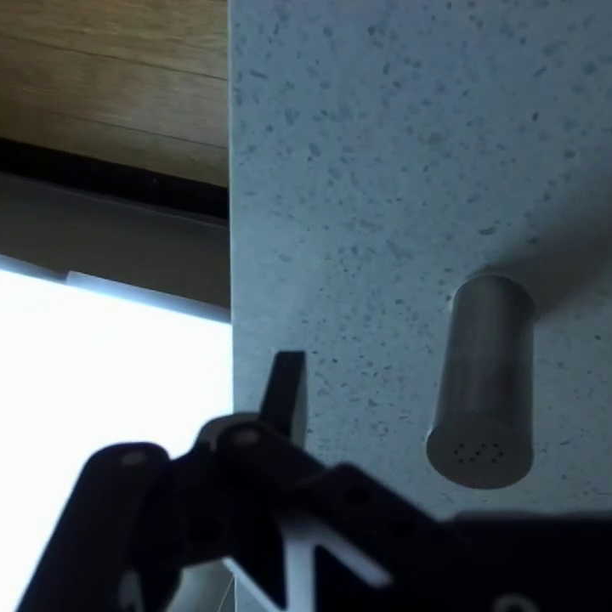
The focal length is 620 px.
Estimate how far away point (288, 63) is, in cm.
21.8
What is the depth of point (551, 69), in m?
0.200
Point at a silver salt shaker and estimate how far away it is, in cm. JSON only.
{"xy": [488, 366], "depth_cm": 20.4}
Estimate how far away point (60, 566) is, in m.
0.084
